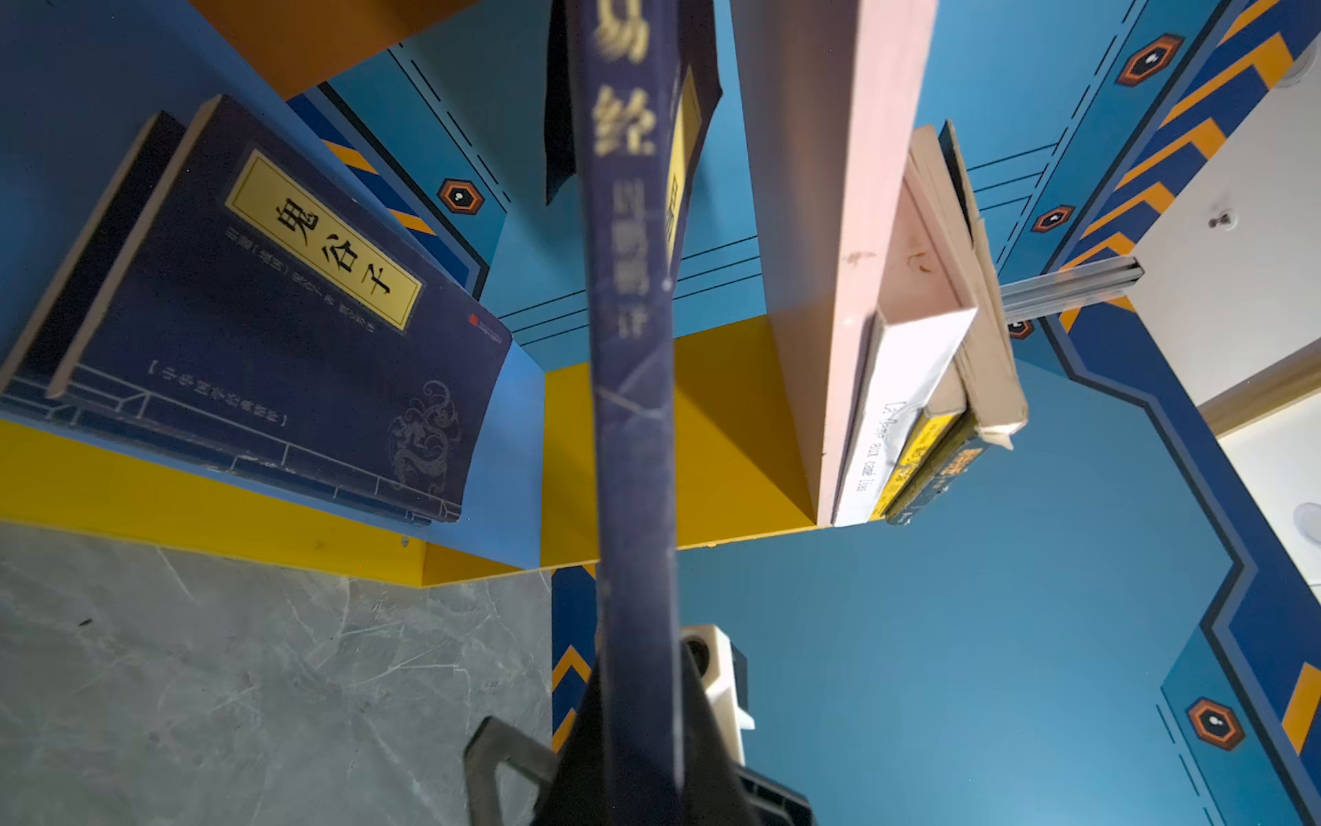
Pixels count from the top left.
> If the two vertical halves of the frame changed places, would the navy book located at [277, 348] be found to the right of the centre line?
Yes.
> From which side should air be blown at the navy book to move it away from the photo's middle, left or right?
Right.
